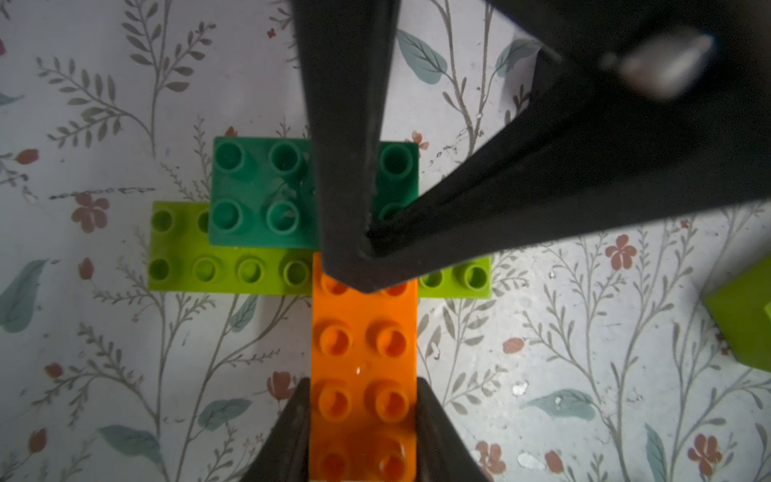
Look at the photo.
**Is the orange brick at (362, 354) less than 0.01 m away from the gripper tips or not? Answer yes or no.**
no

